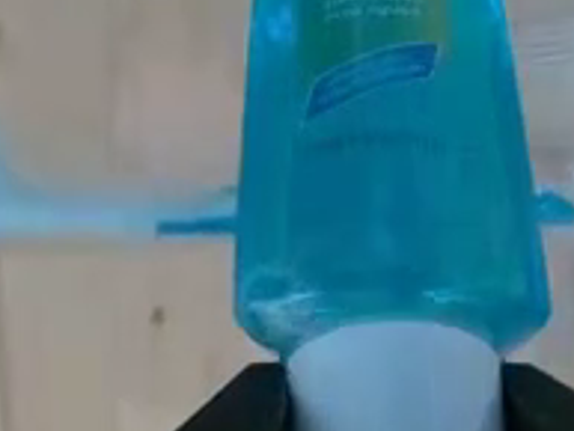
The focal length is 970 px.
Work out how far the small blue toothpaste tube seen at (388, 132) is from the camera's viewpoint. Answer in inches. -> Approximately 4.3 in.
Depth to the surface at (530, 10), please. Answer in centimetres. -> Approximately 23.2 cm.
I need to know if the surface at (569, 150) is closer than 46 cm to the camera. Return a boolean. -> True
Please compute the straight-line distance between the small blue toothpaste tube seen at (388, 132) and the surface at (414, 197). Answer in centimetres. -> Approximately 0.9 cm.
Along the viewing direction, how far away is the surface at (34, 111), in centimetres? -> Approximately 28.6 cm.
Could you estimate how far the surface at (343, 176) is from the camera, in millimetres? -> Approximately 107 mm.
